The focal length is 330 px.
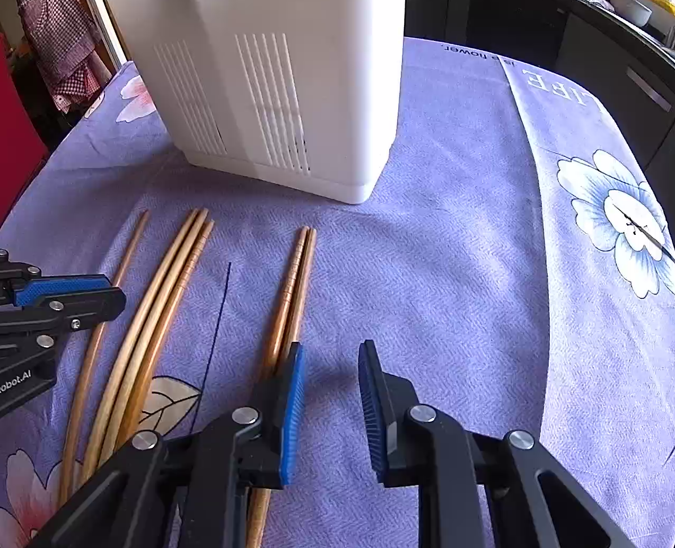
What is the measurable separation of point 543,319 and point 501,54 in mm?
1135

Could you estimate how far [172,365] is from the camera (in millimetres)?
133

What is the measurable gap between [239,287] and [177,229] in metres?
0.06

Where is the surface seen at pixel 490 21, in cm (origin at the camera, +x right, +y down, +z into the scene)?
(55.4, -89.7, 80.8)

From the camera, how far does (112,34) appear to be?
652mm

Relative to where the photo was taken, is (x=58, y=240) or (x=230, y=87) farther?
(x=58, y=240)

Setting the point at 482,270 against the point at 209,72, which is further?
the point at 482,270

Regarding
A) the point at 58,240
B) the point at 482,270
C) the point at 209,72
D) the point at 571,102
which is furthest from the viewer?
the point at 571,102

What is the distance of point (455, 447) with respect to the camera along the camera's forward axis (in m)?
0.07

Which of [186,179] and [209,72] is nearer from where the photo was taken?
[209,72]

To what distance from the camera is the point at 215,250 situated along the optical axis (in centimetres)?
16.3

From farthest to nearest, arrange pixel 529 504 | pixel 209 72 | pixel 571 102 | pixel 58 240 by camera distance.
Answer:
1. pixel 571 102
2. pixel 58 240
3. pixel 209 72
4. pixel 529 504

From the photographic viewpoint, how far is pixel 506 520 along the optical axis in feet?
0.17

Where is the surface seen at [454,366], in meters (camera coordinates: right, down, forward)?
(0.050, 0.039, 0.128)

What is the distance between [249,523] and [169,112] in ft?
0.69

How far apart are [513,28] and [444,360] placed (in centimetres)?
111.1

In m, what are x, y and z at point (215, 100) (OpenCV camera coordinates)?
(-0.059, -0.084, 0.134)

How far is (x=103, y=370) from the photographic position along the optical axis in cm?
13.2

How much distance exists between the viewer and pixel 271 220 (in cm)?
16.8

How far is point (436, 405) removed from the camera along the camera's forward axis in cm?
12.1

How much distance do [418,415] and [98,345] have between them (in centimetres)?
16.1

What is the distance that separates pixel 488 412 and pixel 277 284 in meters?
0.11

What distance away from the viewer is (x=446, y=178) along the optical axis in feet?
0.59
